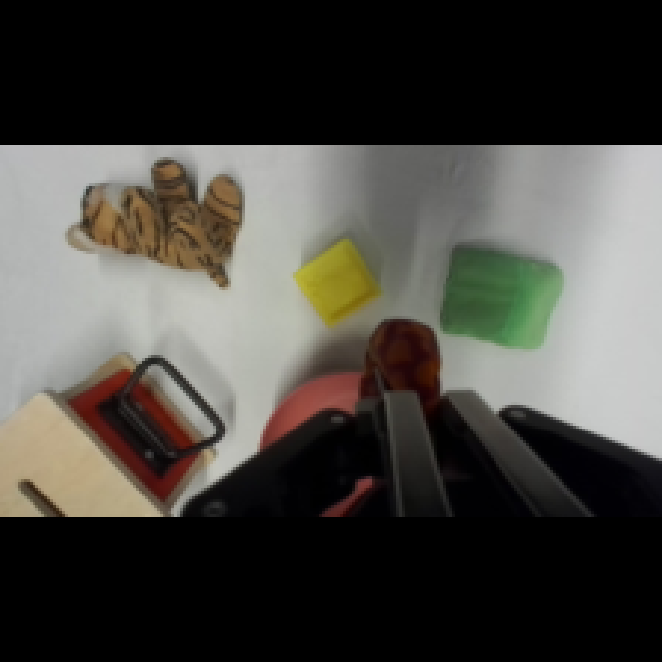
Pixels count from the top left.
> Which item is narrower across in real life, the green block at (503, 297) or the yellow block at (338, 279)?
yellow block
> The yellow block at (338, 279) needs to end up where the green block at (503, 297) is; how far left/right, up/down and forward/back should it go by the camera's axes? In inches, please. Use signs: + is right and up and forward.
(+5.5, -0.6, +0.1)
